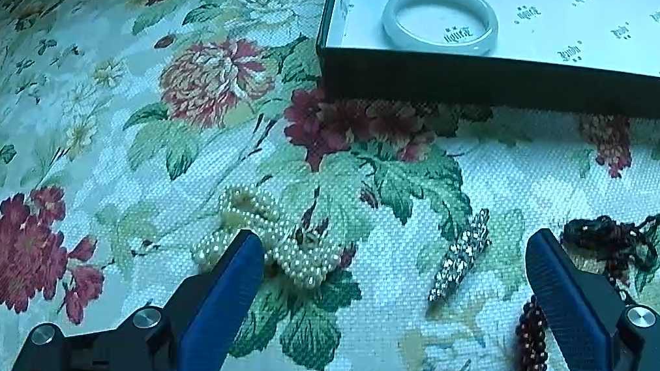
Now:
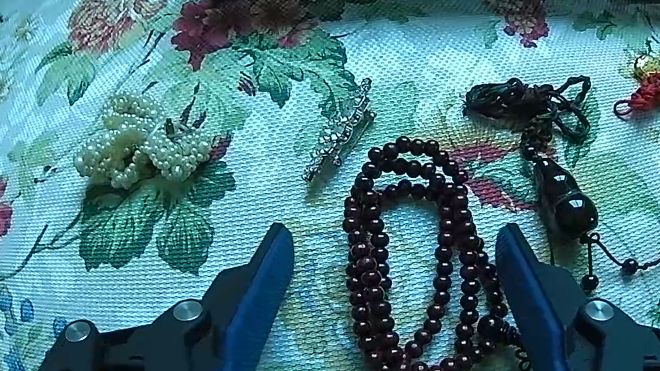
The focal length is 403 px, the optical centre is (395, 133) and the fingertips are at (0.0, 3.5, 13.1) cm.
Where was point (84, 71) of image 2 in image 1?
[185, 144]
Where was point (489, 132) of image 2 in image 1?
[579, 260]
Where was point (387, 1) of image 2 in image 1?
[497, 121]
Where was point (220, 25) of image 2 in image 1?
[337, 125]
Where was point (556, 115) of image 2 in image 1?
[633, 247]
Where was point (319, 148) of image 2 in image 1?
[445, 274]
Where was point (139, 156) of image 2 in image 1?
[266, 260]
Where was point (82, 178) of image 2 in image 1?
[192, 264]
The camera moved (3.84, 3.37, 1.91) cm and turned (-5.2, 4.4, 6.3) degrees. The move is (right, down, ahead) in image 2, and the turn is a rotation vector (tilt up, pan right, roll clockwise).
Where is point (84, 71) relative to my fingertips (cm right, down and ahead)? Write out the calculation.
Match in image 1: (185, 144)
Lens distortion: too large to triangulate
Depth ≈ 16.0 cm
Right of the camera ≈ -16.0 cm
Down from the camera ≈ -3.2 cm
Offset = (right, down, depth) - fingertips = (-16.0, -3.2, 16.0) - (0.0, 3.5, 13.1) = (-16.0, -6.7, 2.9) cm
Is that point where the fingertips would close? no
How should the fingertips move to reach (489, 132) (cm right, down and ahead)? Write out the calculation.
Match in image 1: (579, 260)
Lens distortion: too large to triangulate
Depth ≈ 15.1 cm
Right of the camera = (x - centre x) * depth / focal length = (489 - 395) * 15.1 / 403 = 3.5 cm
Down from the camera = (y - centre y) * depth / focal length = (132 - 133) * 15.1 / 403 = 0.0 cm
Offset = (right, down, depth) - fingertips = (3.5, 0.0, 15.1) - (0.0, 3.5, 13.1) = (3.5, -3.5, 2.0) cm
Is that point where the fingertips would close? no
